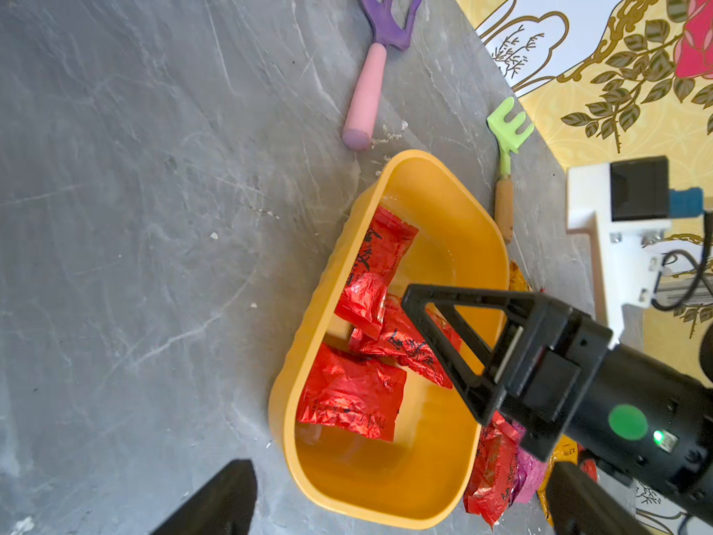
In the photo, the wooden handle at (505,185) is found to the right of the gripper.
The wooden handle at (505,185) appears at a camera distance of 43.0 cm.
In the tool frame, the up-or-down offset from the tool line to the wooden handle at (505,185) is 0.7 cm up.
